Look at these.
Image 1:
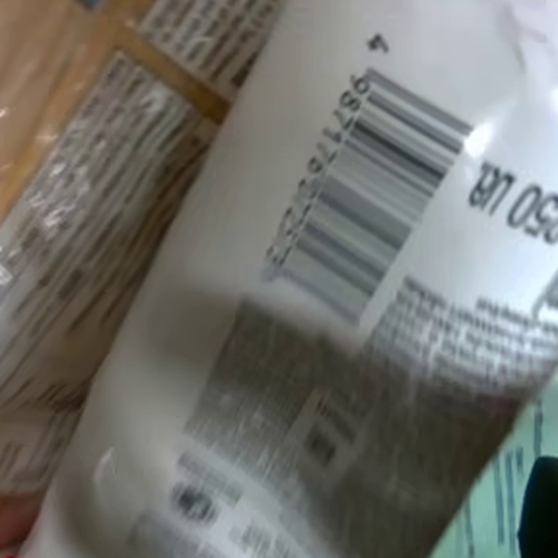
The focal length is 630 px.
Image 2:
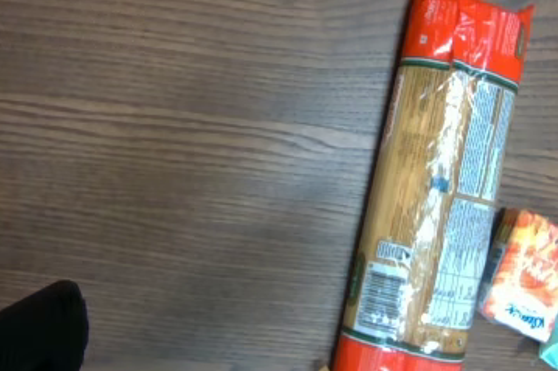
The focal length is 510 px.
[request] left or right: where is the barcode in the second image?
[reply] right
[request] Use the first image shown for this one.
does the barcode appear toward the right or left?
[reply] right
